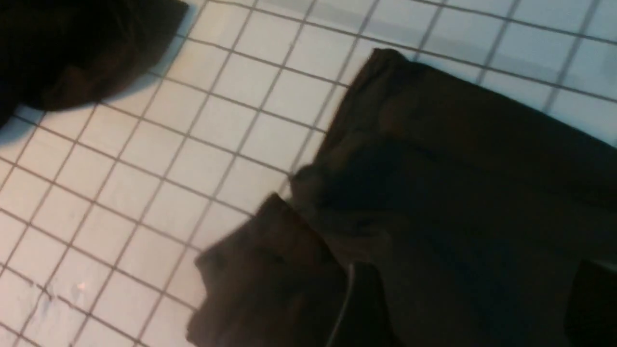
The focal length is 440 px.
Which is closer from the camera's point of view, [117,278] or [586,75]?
[586,75]

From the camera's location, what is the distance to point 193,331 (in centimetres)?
29.9

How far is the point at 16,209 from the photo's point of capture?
385 mm

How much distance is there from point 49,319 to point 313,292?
0.222 meters

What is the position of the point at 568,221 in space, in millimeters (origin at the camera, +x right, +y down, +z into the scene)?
(149, 24, 262)

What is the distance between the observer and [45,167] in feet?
1.277

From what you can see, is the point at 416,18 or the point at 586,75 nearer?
the point at 586,75

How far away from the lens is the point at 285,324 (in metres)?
0.281

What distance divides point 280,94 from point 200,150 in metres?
0.077

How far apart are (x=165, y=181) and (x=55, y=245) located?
0.110 meters

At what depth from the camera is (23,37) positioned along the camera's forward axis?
339 mm

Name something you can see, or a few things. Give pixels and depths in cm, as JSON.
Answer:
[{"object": "shirt", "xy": [458, 169], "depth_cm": 28.4}]

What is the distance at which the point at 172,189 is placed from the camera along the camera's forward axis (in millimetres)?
345

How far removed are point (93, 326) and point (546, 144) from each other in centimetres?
34.6

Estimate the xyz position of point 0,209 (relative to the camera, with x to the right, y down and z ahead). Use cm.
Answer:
(-28.2, 2.5, 39.0)

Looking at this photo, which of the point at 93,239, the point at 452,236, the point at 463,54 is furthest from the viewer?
the point at 93,239

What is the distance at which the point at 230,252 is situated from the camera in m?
0.313

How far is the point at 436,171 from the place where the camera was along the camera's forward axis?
0.940 ft
